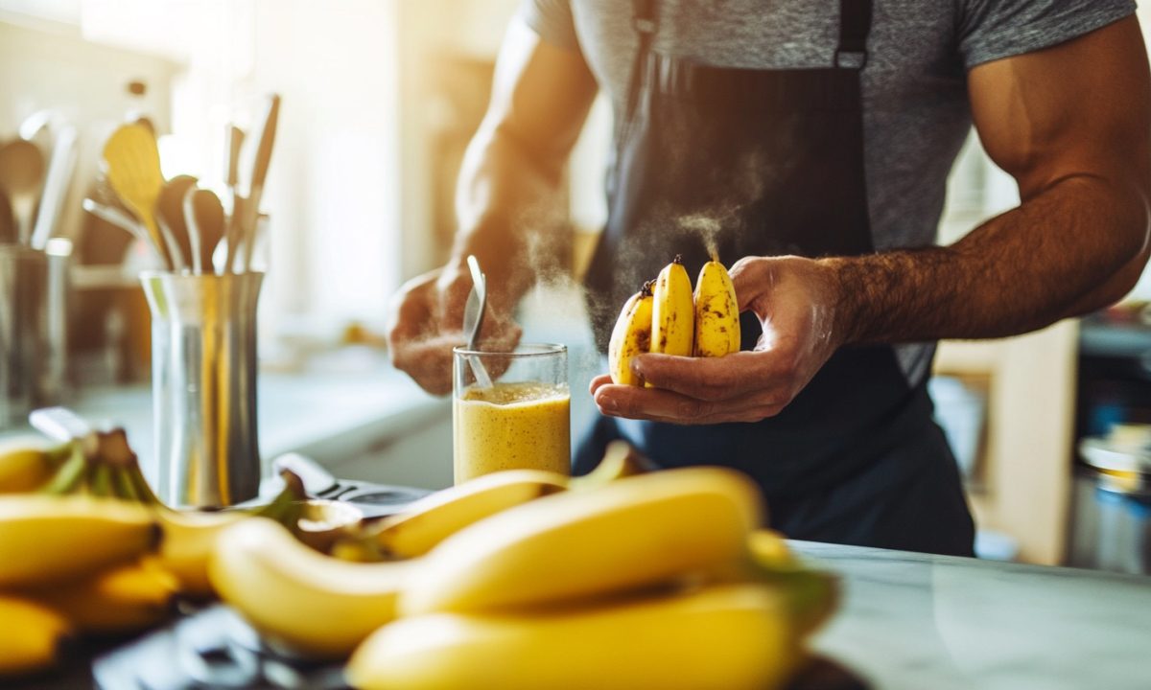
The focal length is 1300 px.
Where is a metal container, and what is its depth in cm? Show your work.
Pixel: (205, 385)
Edge pixels: (200, 275), (209, 505)
Size in pixels = sqrt((209 - 200)^2 + (505 - 275)^2) = 230 px
Physical size: about 17.0 cm
Distance from the camera = focal length * physical size / size in pixels = 1300 * 17.0 / 230 = 96.1 cm
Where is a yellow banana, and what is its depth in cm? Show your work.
Pixel: (591, 542)
Edge pixels: (404, 587), (760, 505)
Size in pixels = sqrt((760 - 404)^2 + (587 - 505)^2) = 365 px
Physical size: about 15.8 cm
Distance from the camera = focal length * physical size / size in pixels = 1300 * 15.8 / 365 = 56.3 cm
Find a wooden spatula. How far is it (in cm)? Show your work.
Pixel: (137, 177)
Edge pixels: (122, 126), (168, 269)
Size in pixels = sqrt((168 - 122)^2 + (269 - 126)^2) = 150 px
Physical size: about 11.4 cm
Distance from the camera = focal length * physical size / size in pixels = 1300 * 11.4 / 150 = 98.8 cm
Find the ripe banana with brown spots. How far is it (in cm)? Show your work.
Pixel: (631, 335)
Edge pixels: (618, 383), (648, 281)
Size in pixels = sqrt((648 - 618)^2 + (383 - 281)^2) = 106 px
Physical size: about 7.4 cm
Distance from the camera = focal length * physical size / size in pixels = 1300 * 7.4 / 106 = 90.8 cm
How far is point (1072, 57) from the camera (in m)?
0.976
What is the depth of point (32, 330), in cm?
137.8
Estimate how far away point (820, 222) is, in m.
1.104
